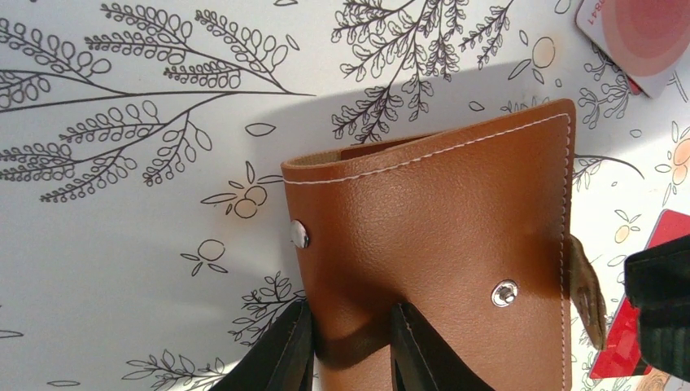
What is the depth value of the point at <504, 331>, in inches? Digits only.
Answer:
4.2
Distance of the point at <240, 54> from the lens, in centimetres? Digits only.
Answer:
7.4
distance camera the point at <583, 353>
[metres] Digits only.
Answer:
0.158
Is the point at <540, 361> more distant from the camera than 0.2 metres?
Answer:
No.
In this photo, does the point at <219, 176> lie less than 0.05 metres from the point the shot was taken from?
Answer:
No.
